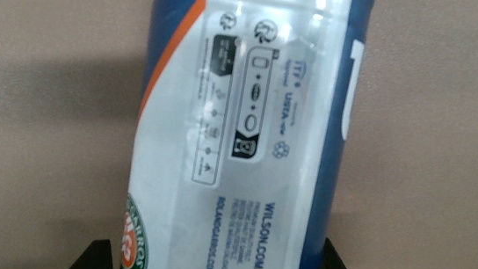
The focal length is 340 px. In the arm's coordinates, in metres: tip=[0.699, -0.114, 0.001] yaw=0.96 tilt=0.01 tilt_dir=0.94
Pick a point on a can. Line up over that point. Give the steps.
Can: at (261, 11)
Where the gripper would land: (212, 240)
Offset right in the picture ≈ 0.019 m
Offset up in the picture ≈ 0.096 m
Picture right, in the arm's axes = (cos(yaw), sin(yaw)) = (cos(0.96), sin(0.96)) = (0.574, 0.819)
Picture up, in the arm's axes = (-sin(yaw), cos(yaw)) = (-0.819, 0.574)
Move = offset right × picture right + offset up × picture up = 0.019 × (0.574, 0.819) + 0.096 × (-0.819, 0.574) = (-0.068, 0.071) m
Goal = tip + move = (0.699, -0.114) + (-0.068, 0.071) = (0.631, -0.043) m
Distance to move = √((-0.068)² + 0.071²) = 0.098 m
Lined up before moving (within 0.02 m)? 0.098 ≥ 0.02, so no
